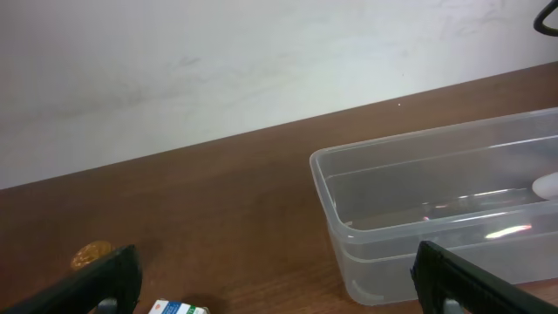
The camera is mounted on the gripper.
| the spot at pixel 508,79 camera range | 69 cm |
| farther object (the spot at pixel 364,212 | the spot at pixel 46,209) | The spot at pixel 46,209 |
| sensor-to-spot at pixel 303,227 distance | 35 cm |
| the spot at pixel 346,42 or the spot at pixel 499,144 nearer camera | The spot at pixel 499,144 |
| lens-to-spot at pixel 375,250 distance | 21 cm |
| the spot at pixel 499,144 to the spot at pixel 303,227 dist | 24 cm |
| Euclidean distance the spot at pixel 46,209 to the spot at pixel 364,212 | 53 cm |
